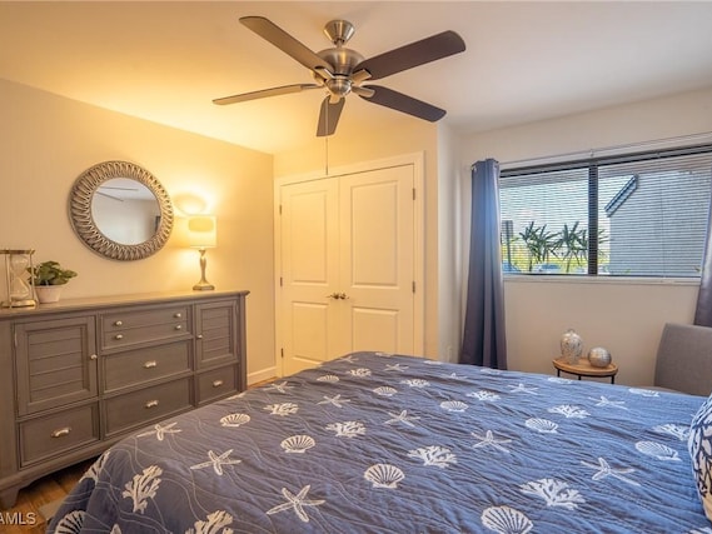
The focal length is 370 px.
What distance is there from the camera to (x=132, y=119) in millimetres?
2884

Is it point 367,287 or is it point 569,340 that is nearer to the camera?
point 569,340

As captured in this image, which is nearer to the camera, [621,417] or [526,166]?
[621,417]

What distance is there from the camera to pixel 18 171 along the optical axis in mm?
2331

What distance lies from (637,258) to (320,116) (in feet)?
8.26

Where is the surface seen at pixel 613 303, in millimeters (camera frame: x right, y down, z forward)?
(1932, 272, 2836)

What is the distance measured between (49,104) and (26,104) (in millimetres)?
123

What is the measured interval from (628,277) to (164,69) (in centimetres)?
346

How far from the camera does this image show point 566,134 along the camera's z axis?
3.01 metres

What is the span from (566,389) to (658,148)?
211 cm

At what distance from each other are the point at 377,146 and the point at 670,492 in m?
2.99

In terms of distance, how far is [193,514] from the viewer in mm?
863

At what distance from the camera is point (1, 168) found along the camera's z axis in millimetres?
2270

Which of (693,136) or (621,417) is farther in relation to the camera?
(693,136)

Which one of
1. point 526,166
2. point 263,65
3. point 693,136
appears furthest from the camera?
point 526,166

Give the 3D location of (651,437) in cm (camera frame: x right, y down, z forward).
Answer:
(93, 54, 120)

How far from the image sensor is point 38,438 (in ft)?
6.66

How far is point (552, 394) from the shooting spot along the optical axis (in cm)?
159

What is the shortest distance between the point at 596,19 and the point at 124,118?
3100 mm

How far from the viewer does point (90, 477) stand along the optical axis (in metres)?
1.13

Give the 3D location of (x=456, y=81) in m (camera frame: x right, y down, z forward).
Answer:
(0.64, -1.19, 2.41)

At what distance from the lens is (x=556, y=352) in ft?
10.1

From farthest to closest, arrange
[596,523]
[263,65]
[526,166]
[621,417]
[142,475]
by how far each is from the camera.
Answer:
[526,166]
[263,65]
[621,417]
[142,475]
[596,523]
